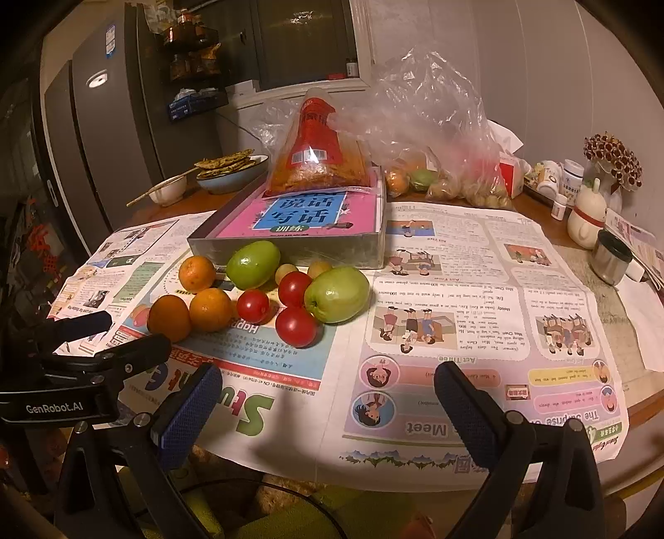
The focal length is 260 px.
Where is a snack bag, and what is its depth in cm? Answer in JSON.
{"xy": [316, 158], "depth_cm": 37.3}
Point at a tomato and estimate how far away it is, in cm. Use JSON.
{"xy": [296, 326], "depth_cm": 17.7}
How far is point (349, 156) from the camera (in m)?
0.390
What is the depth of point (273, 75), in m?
1.047
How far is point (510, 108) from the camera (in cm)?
70.5
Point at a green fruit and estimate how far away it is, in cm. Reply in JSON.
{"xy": [337, 294], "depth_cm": 18.2}
